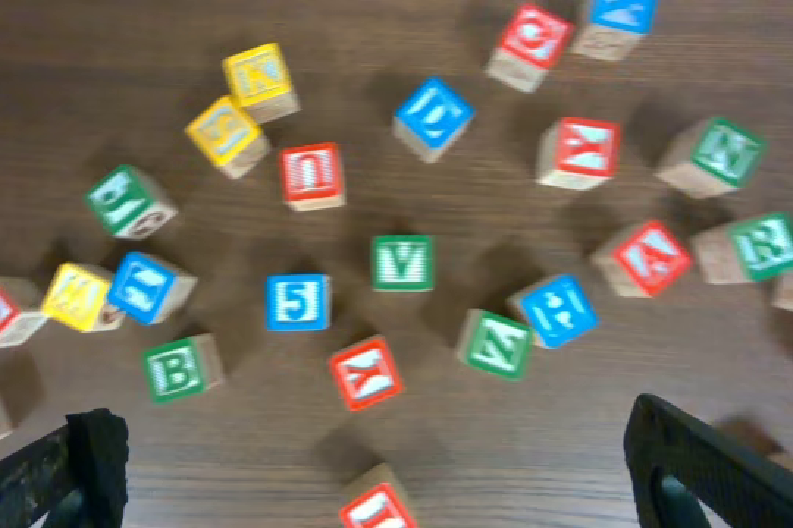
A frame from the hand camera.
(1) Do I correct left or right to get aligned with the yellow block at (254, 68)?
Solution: left
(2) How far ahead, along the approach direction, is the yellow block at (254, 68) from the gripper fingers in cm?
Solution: ~21.5 cm
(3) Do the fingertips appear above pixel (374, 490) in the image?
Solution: yes
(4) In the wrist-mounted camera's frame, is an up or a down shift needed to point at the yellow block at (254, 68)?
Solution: up
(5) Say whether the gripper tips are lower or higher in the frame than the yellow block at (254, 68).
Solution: lower
